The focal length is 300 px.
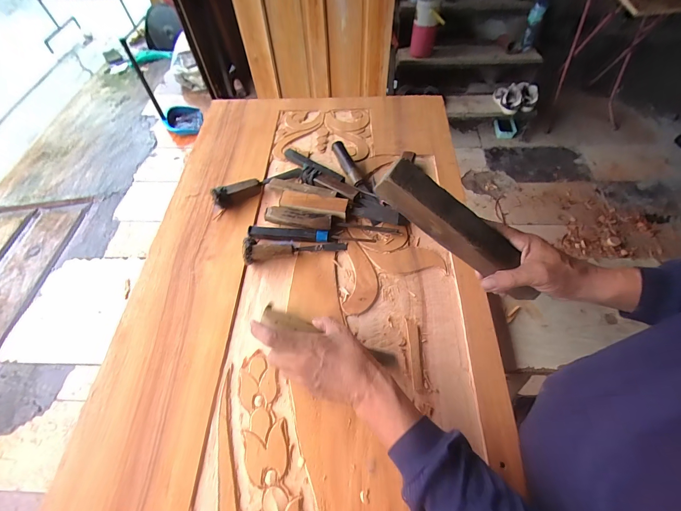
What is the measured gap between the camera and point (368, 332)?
0.465m

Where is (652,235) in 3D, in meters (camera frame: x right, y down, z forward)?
(1.579, -0.098, 1.524)

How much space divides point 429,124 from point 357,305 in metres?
0.482

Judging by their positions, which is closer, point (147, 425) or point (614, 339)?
point (147, 425)

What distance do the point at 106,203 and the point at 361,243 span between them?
1.861 meters

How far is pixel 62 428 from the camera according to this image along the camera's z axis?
1.168m

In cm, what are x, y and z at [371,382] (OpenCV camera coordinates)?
(3.5, 14.6, 34.4)

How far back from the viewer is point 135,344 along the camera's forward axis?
0.454 metres

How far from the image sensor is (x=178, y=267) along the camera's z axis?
0.528 m

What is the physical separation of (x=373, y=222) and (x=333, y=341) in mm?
259

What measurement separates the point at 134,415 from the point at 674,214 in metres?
2.396

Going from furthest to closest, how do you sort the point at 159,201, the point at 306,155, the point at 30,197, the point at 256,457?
the point at 30,197 > the point at 159,201 > the point at 306,155 > the point at 256,457

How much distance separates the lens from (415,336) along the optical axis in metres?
0.460

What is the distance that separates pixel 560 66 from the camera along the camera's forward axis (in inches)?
70.84

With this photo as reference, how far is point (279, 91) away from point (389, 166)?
113.5 centimetres

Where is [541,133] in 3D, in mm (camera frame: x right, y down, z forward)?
(1250, -761, 1875)

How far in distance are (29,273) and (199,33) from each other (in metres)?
1.595

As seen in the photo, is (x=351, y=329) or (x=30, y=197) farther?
(x=30, y=197)

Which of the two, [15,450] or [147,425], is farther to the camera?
[15,450]

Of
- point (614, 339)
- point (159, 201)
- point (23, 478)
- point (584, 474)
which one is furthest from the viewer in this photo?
point (159, 201)

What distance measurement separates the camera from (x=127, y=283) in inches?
21.35

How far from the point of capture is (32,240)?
1.664 m

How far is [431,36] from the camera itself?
1.649 m
